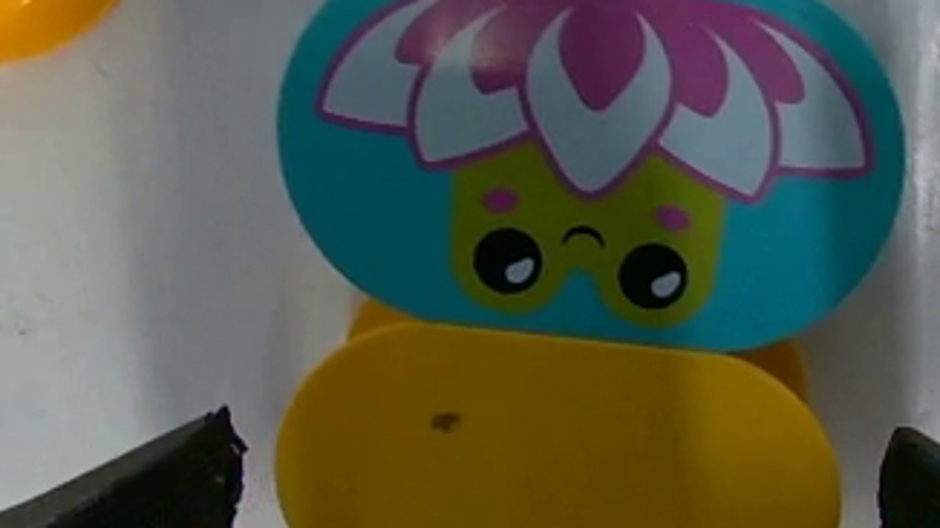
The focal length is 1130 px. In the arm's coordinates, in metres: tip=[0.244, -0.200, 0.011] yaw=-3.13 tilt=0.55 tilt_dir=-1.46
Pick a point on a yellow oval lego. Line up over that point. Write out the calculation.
Yellow oval lego: pixel (609, 497)
Where the gripper would land: (551, 449)
Gap right in the image ≈ 0.009 m
Gap up in the image ≈ 0.006 m, after correcting for the viewing angle (in raw pixels, the point is below the landing spot)
Image right, in the arm's axes = (cos(yaw), sin(yaw)) = (cos(-3.13), sin(-3.13)) = (-1.000, -0.012)
Image up, in the arm's axes = (-sin(yaw), cos(yaw)) = (0.012, -1.000)
Move = gap right × image right + gap up × image up = 0.009 × (-1.000, -0.012) + 0.006 × (0.012, -1.000) = (-0.009, -0.006) m
New position = tip + move = (0.244, -0.200) + (-0.009, -0.006) = (0.235, -0.206) m
Distance to move = √((-0.009)² + (-0.006)²) = 0.011 m
Already lined up (within 0.02 m)? 0.011 < 0.02, so yes
